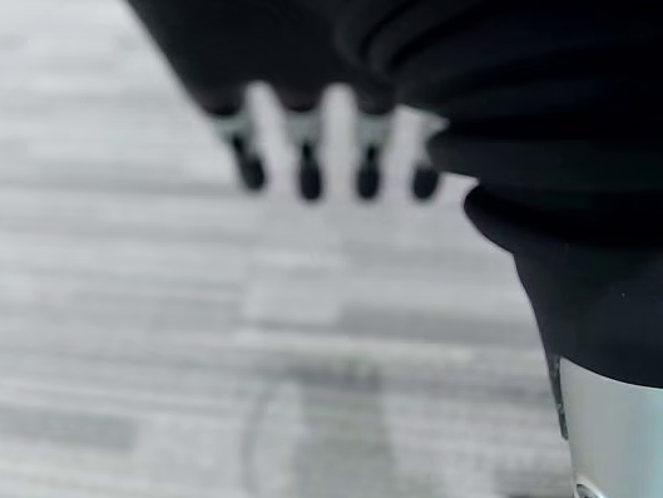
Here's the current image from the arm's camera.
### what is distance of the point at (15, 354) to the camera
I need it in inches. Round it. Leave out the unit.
17

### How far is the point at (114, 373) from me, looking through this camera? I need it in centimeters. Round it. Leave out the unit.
42

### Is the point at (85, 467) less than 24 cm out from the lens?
no

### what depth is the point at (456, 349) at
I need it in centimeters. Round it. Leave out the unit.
41

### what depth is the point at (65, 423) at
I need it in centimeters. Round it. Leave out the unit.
40

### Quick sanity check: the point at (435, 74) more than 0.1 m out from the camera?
no

